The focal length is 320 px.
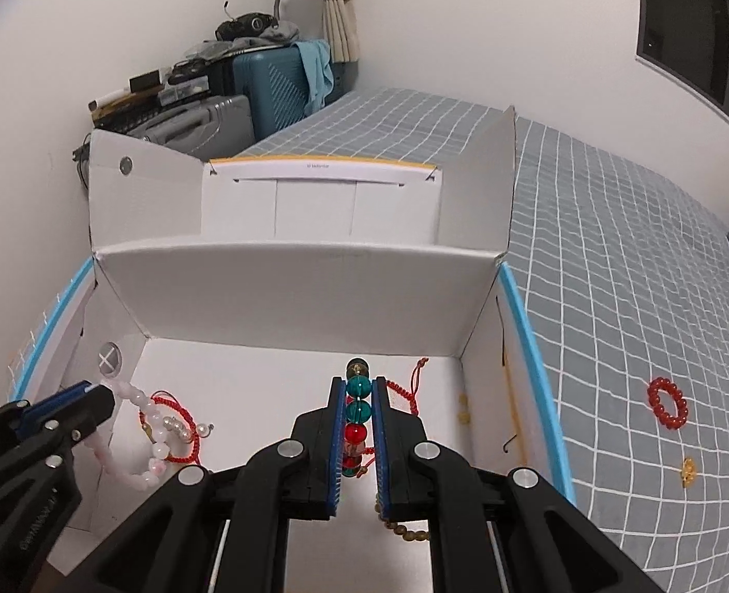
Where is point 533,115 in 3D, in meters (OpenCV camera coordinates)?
(0.560, -0.605, 0.827)

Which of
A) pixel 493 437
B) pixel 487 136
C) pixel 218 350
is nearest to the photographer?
pixel 493 437

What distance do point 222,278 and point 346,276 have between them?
9.5cm

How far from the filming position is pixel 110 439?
0.20 metres

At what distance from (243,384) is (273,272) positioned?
4.35 inches

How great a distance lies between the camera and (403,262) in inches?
8.24

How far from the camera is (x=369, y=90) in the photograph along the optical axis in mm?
959

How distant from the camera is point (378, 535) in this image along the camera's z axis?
0.18 m

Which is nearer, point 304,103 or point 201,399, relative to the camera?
point 201,399

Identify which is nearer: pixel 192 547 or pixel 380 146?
pixel 192 547

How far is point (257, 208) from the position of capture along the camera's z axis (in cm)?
41.4

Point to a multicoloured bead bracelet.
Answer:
(357, 413)

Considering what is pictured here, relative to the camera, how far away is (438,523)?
0.163 feet

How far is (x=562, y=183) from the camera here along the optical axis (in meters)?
0.63

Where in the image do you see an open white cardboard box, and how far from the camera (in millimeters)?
(302, 283), 226 millimeters

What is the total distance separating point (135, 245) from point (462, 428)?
0.30 metres

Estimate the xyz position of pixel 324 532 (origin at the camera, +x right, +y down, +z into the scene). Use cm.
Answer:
(-2.8, 16.5, 17.8)

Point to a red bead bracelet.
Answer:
(668, 403)

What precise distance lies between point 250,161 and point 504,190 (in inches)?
13.53

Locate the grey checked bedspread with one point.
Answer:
[638, 283]

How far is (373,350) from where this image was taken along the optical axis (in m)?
0.28
